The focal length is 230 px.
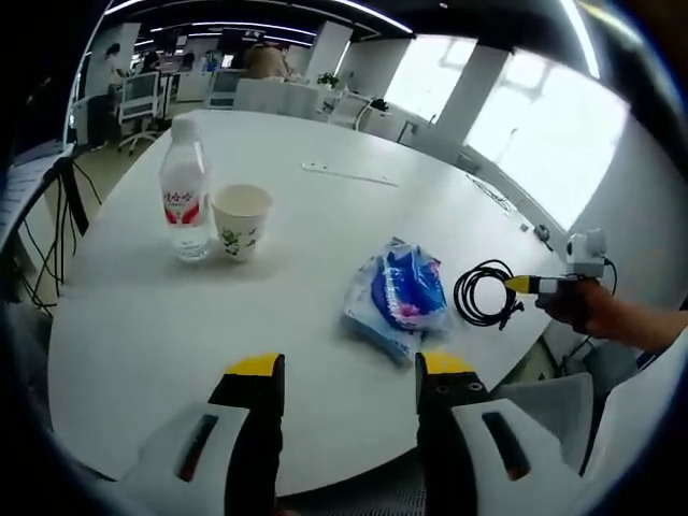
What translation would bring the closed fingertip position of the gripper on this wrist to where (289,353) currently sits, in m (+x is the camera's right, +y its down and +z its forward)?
(-0.061, 0.049, 0.089)

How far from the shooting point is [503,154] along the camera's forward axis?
6.866 ft

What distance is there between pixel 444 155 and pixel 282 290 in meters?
3.081

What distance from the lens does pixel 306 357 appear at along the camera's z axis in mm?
217

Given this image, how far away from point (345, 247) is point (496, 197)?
1543 millimetres

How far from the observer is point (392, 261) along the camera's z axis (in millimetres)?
346

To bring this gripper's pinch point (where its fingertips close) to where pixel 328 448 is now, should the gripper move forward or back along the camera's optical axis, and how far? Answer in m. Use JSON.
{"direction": "forward", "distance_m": 0.029}

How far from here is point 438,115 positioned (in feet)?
9.260

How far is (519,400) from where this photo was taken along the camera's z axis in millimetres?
204

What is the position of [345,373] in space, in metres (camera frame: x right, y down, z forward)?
(-0.006, 0.124, 0.218)

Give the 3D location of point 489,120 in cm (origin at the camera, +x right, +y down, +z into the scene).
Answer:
(178.9, -175.5, 213.8)

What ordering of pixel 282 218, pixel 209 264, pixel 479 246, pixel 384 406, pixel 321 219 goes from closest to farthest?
pixel 384 406 → pixel 209 264 → pixel 282 218 → pixel 321 219 → pixel 479 246

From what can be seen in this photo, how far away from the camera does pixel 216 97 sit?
1.753 metres

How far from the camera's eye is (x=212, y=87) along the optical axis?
1651mm

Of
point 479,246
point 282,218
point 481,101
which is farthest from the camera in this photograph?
point 481,101

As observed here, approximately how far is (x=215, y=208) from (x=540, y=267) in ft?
3.748

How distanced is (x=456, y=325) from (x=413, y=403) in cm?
16.1

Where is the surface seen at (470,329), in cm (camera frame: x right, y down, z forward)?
(20.1, 12.3, 33.1)

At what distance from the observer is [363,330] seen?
243 millimetres

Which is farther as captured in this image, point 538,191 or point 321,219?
point 538,191

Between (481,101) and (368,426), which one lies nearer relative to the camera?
(368,426)

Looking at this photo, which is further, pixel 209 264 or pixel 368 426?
pixel 209 264

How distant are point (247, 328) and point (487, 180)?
294.1cm

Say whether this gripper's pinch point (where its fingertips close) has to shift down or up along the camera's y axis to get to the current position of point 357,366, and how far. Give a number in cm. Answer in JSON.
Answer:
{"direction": "down", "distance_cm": 6.9}

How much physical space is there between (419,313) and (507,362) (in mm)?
221

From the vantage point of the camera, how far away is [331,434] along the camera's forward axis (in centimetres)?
16.5

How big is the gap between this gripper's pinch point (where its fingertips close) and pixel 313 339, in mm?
124
